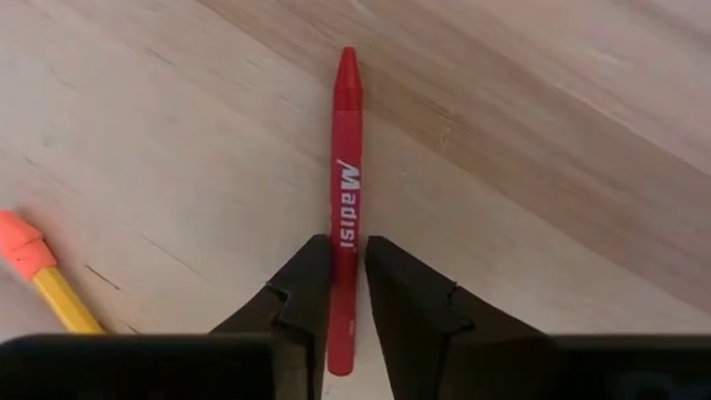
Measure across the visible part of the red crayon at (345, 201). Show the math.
True size ≈ 8.5 cm
Edge pixels: (342, 375), (348, 48)
Apparent size = sqrt((348 - 342)^2 + (375 - 48)^2) = 327 px
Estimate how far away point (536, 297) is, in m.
0.099
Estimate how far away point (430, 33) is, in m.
0.092
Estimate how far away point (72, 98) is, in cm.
11.3
